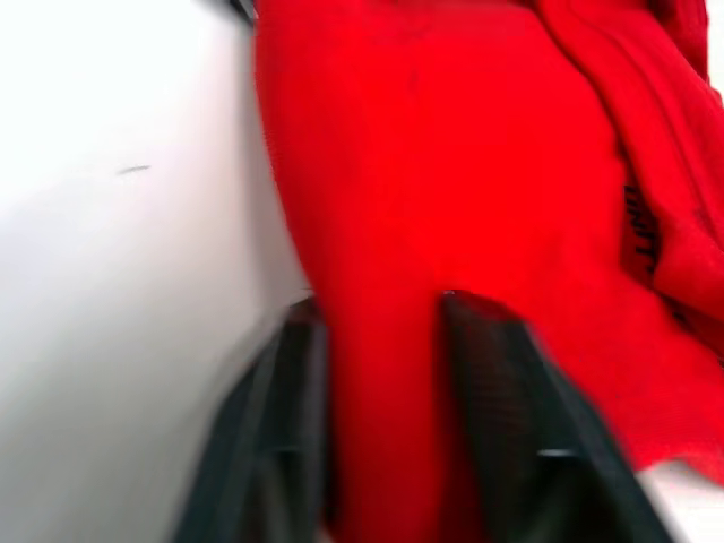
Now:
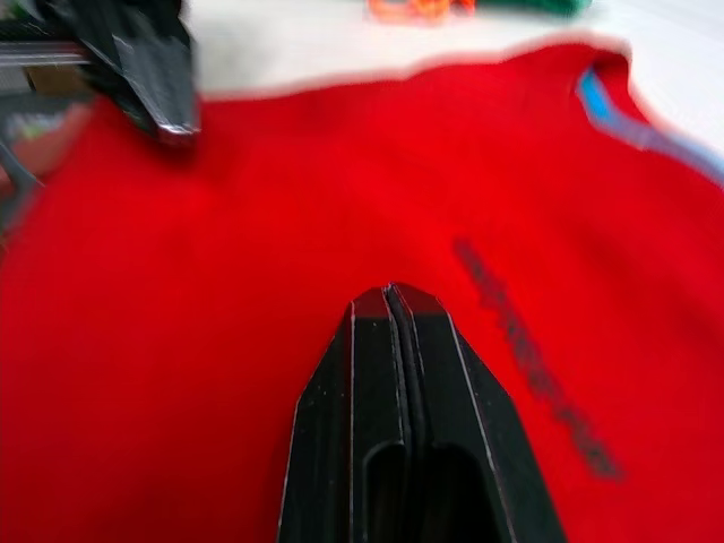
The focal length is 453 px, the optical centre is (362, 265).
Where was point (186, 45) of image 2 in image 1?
out of view
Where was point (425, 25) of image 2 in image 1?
out of view
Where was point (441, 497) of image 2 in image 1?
on the gripper
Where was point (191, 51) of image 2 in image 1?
out of view
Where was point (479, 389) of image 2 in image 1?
on the gripper
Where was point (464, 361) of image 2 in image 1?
on the gripper
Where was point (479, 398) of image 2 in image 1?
on the gripper
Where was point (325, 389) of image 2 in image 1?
on the gripper
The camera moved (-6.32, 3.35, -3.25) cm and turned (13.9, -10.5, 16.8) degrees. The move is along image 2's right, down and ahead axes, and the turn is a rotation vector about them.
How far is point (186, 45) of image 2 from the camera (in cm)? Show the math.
Match in image 1: out of view, so can't triangulate
Depth ≈ 14.6 cm
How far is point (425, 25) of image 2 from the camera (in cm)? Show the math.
Match in image 1: out of view, so can't triangulate
Depth ≈ 30.0 cm
